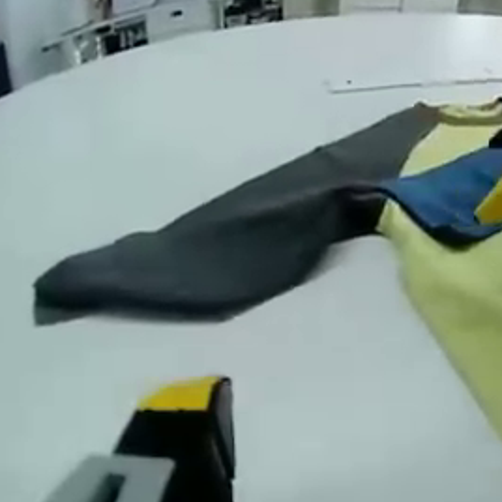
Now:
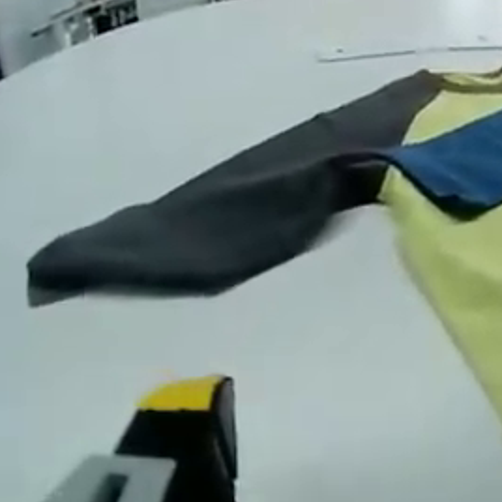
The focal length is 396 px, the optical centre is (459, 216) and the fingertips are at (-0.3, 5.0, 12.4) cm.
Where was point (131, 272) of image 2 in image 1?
[137, 296]
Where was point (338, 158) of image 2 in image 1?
[337, 190]
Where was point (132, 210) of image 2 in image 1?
[137, 236]
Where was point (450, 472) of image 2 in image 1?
[450, 490]
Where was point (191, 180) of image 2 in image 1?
[196, 209]
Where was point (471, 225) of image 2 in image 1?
[465, 255]
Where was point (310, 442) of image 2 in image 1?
[309, 461]
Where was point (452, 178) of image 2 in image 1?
[446, 209]
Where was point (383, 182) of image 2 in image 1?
[381, 214]
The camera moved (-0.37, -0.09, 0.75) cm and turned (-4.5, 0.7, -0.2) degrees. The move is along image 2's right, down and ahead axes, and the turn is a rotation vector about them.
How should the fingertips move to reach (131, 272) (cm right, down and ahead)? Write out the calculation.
Same point in image 1: (137, 296)
Lens distortion: too large to triangulate
Estimated depth ≈ 17.9 cm
Right of the camera ≈ -20.2 cm
Down from the camera ≈ 3.4 cm
Offset = (right, down, depth) - fingertips = (-20.2, 3.4, 17.9) - (-0.3, 5.0, 12.4) = (-19.9, -1.6, 5.5) cm
Between the fingers? no
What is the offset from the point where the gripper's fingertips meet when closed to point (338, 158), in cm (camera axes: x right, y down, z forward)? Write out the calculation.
Same point in image 1: (337, 190)
Lens distortion: small
Corrected for the turn = (337, 190) rotated by (4.5, -0.7, 0.2) degrees = (331, 158)
Parallax in x = 331 - 338 = -7 px, too small to triangulate
Estimated depth ≈ 28.7 cm
Right of the camera ≈ -9.2 cm
Down from the camera ≈ -4.4 cm
Offset = (right, down, depth) - fingertips = (-9.2, -4.4, 28.7) - (-0.3, 5.0, 12.4) = (-8.9, -9.4, 16.3) cm
Between the fingers? no
